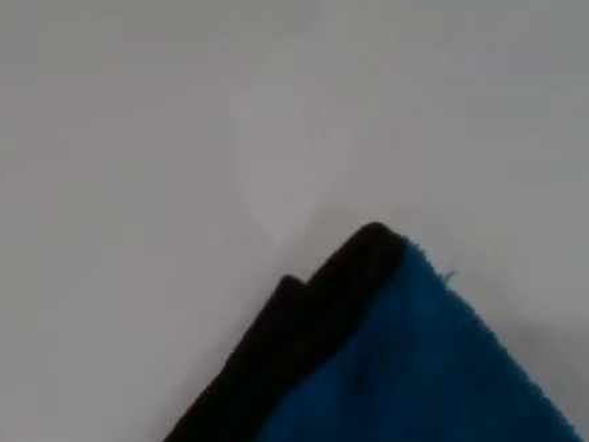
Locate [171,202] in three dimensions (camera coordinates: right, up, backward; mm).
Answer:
(-29, 4, -191)

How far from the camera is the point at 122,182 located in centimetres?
19.0

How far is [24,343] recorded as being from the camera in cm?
17.3

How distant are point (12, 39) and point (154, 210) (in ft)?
0.18

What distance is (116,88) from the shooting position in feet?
0.65

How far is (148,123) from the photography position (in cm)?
19.7

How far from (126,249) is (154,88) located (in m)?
0.04

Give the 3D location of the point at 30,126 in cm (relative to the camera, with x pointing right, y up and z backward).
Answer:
(-6.1, 2.2, -19.0)

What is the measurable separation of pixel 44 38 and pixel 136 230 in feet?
0.18

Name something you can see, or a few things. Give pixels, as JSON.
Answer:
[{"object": "rag", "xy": [440, 425]}]

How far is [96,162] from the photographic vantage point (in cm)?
19.0

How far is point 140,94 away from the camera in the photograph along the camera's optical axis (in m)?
0.20

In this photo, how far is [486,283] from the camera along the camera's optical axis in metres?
0.20

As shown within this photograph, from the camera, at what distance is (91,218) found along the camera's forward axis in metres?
0.19

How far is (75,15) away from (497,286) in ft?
0.41
